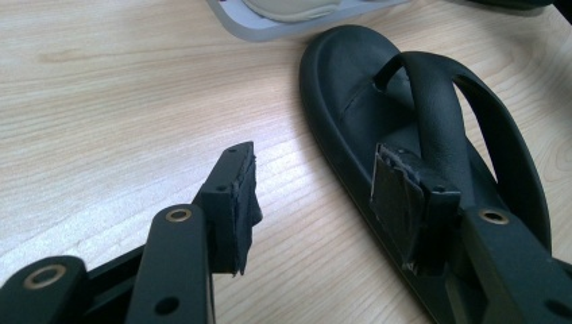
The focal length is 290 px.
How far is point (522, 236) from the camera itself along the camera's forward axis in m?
0.06

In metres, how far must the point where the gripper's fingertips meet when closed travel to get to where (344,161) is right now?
0.07

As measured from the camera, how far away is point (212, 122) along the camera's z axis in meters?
0.18

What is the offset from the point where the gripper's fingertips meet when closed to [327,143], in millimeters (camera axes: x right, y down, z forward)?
(16, -14, 75)

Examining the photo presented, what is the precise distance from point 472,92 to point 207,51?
0.18 m

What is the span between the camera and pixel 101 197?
0.14m

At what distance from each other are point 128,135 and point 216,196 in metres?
0.11

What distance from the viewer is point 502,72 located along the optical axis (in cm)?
32.0

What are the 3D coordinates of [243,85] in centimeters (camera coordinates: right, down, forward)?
(-2.9, -5.2, 20.0)

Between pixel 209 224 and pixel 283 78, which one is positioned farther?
pixel 283 78

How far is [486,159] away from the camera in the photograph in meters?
0.25

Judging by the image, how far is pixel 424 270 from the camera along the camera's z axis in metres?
0.08

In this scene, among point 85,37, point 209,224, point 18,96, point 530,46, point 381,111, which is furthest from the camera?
point 530,46

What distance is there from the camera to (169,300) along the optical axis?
0.05m

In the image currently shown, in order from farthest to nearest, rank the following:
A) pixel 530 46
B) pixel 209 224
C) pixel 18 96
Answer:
pixel 530 46 → pixel 18 96 → pixel 209 224

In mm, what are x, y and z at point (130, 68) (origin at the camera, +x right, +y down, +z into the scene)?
(-95, -57, 177)

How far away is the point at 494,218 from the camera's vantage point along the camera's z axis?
0.07 metres

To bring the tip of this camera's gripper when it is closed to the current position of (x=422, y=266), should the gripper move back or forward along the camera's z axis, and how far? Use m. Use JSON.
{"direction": "back", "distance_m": 0.029}

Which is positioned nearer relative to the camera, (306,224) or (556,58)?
(306,224)

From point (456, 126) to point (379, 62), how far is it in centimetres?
8.7

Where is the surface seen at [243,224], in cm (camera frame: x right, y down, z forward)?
(-1.3, 1.8, 8.6)

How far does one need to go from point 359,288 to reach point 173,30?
8.06 inches

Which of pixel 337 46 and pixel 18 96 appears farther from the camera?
pixel 337 46

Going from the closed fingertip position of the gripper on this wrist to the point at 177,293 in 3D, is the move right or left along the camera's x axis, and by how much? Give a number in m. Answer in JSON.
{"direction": "left", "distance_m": 0.029}

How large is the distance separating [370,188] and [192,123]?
113mm

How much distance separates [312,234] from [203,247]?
0.12 m

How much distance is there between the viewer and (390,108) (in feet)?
0.71
